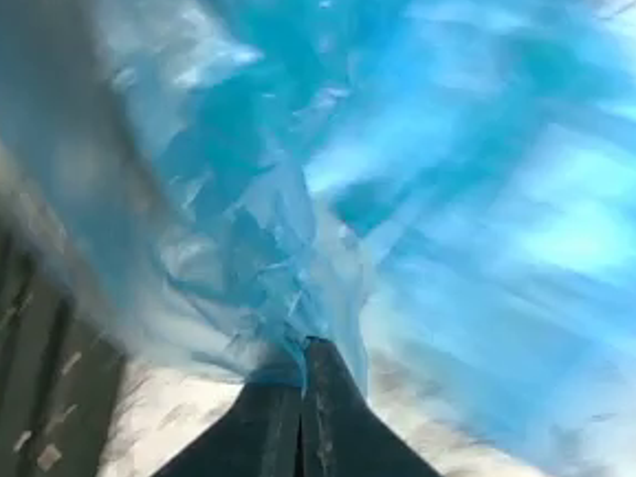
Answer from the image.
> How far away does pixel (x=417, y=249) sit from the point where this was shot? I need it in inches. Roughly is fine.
Depth: 10 inches.
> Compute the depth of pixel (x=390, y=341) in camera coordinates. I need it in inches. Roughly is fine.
Close to 10 inches.
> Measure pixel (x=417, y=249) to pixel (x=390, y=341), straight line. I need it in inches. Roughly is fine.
I'd say 1 inch.
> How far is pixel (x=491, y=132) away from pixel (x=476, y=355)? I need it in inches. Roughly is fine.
3 inches or so.
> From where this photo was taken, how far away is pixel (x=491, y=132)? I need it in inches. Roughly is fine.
Its depth is about 10 inches.
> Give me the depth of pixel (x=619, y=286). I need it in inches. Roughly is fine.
It's about 10 inches away.
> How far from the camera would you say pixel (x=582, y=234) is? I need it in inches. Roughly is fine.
10 inches.
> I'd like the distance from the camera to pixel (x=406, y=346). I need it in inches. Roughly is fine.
Its depth is about 10 inches.
